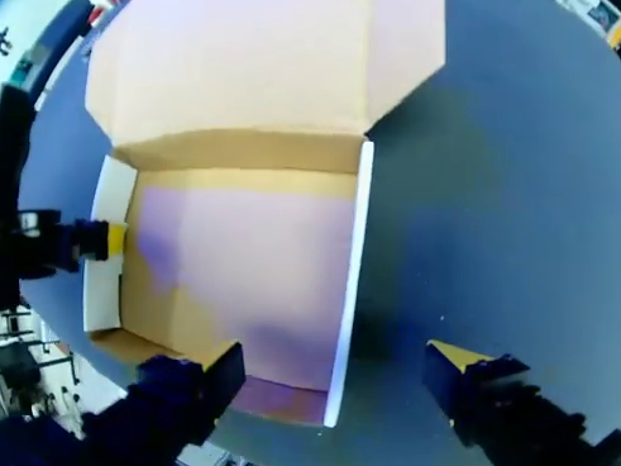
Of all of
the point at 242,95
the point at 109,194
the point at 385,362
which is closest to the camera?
the point at 242,95

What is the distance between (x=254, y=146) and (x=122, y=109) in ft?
0.363

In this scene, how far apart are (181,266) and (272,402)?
10.9cm

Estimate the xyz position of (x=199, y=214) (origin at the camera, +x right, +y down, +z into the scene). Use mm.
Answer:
(-78, -13, 175)

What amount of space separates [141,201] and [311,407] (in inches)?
7.74

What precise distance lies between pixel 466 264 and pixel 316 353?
0.107 m

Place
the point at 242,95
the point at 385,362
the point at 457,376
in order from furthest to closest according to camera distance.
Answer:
the point at 385,362 → the point at 242,95 → the point at 457,376

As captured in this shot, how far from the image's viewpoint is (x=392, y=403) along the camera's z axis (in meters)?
0.136

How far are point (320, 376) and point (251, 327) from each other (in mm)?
53

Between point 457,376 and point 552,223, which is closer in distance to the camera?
point 457,376

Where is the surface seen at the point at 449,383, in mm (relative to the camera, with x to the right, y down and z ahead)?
(56, 61, 85)

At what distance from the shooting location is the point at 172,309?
0.168 m

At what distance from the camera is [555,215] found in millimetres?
134

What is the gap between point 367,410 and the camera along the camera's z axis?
0.138 metres

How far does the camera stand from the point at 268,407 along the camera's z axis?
12.3cm

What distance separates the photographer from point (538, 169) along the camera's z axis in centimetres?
14.1

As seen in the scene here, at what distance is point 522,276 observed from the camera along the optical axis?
0.438 feet

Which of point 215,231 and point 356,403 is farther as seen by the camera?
point 215,231

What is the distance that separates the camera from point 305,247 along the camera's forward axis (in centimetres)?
16.0

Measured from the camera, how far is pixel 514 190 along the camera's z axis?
14.3cm

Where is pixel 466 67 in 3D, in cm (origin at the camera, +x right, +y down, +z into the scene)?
(12.7, -14.2, 16.2)

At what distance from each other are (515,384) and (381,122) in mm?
168

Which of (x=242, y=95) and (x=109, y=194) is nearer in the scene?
(x=242, y=95)
